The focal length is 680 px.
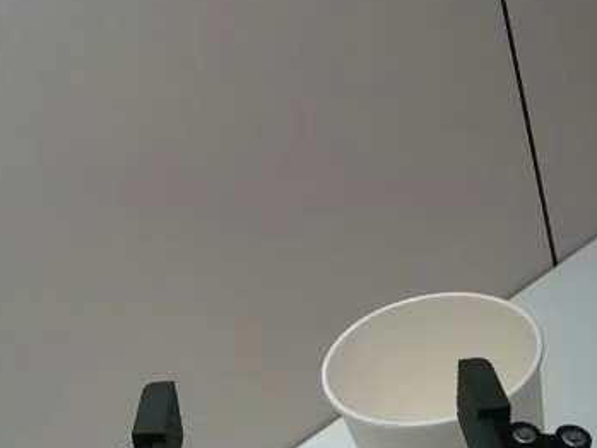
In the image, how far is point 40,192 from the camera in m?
0.321

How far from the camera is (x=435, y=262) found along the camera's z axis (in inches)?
18.24

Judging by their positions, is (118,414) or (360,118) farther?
(360,118)

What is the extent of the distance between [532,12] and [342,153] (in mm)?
186

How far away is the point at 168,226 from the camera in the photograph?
358 millimetres

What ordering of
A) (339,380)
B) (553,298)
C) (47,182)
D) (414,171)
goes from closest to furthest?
(339,380)
(47,182)
(414,171)
(553,298)

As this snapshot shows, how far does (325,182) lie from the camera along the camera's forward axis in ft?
1.330

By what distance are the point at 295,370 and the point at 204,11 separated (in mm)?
218

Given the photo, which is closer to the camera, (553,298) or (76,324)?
(76,324)

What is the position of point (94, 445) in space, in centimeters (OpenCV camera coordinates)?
(-10.6, 11.5, 35.9)

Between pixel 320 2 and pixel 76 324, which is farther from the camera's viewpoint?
pixel 320 2

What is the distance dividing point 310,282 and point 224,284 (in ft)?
0.187

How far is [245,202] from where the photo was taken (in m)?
0.380

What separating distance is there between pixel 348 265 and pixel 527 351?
164 mm

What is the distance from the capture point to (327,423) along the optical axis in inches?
17.19

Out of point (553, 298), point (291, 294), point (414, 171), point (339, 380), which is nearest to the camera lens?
point (339, 380)

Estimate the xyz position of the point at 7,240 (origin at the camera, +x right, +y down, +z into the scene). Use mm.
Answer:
(-138, 7, 318)

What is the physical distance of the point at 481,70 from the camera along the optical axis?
45.4cm

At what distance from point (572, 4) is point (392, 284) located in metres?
0.249

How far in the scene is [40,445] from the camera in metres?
0.344

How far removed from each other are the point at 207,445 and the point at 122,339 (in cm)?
8.6

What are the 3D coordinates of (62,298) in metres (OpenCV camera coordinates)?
(-0.117, 0.037, 0.337)

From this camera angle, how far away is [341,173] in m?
0.410
